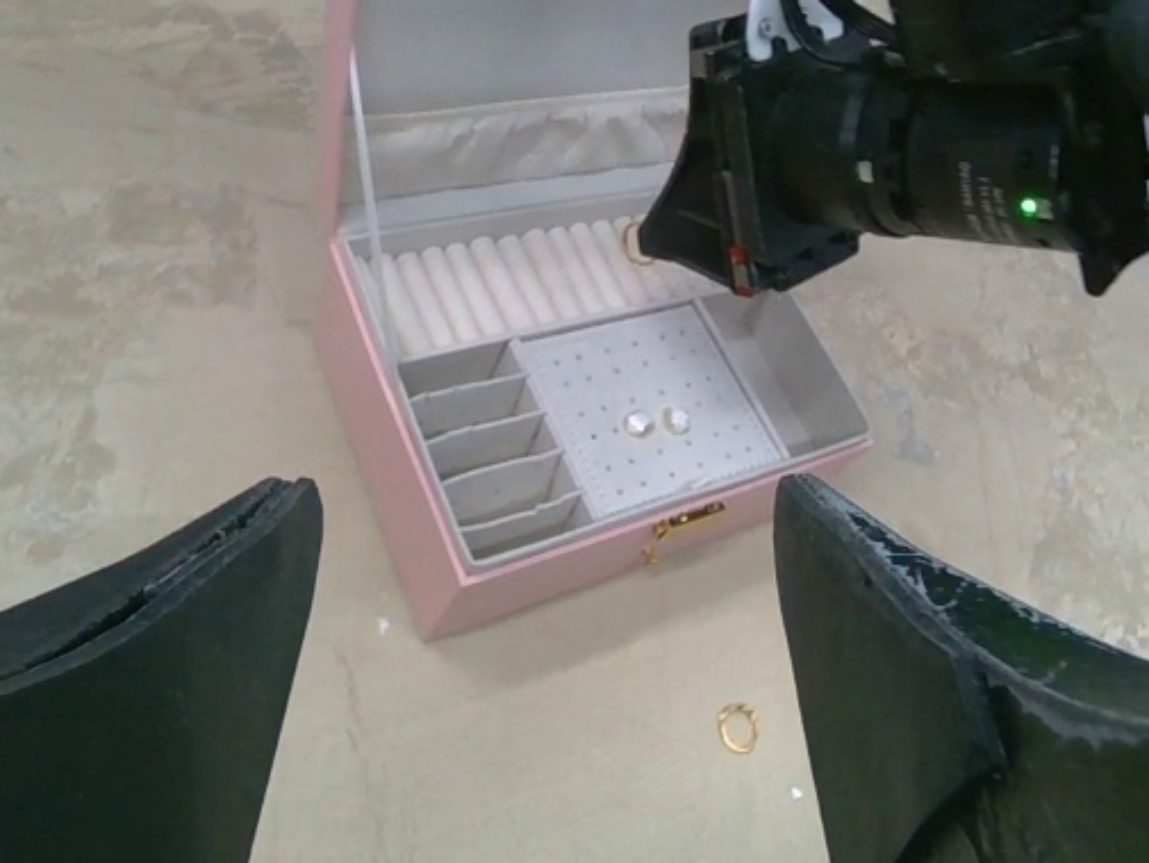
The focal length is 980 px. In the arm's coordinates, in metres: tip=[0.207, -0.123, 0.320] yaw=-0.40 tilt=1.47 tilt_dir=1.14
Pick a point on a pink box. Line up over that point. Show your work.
Pink box: at (583, 401)
Spot straight below the gripper: (319, 838)
Error right in the image ≈ 0.082 m
Error up in the image ≈ 0.175 m
Image right, in the arm's axes = (cos(yaw), sin(yaw)) = (cos(-0.40), sin(-0.40)) = (0.921, -0.389)
Image up, in the arm's axes = (-sin(yaw), cos(yaw)) = (0.389, 0.921)
Move = error right × image right + error up × image up = 0.082 × (0.921, -0.389) + 0.175 × (0.389, 0.921) = (0.144, 0.129) m
Goal = tip + move = (0.207, -0.123) + (0.144, 0.129) = (0.351, 0.006) m
Distance to move = √(0.144² + 0.129²) = 0.193 m
Already lined up (within 0.02 m)? 0.193 ≥ 0.02, so no
